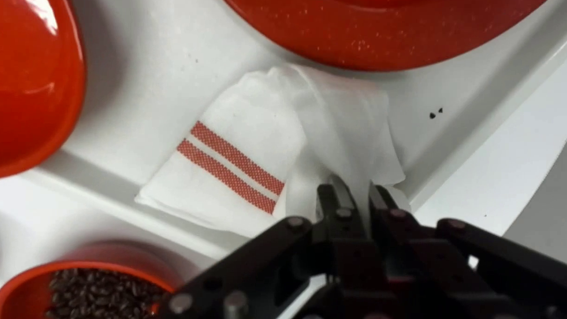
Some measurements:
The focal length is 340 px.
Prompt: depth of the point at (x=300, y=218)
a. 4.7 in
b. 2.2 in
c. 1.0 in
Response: a.

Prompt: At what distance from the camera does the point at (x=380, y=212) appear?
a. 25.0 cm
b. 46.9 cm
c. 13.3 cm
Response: c.

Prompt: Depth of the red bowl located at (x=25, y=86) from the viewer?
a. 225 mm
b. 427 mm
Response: a.

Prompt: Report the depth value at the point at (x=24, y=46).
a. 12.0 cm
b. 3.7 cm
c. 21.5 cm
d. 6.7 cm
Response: c.

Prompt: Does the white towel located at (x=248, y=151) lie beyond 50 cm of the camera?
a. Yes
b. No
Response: b.

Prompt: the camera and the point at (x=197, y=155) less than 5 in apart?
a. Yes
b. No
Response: b.

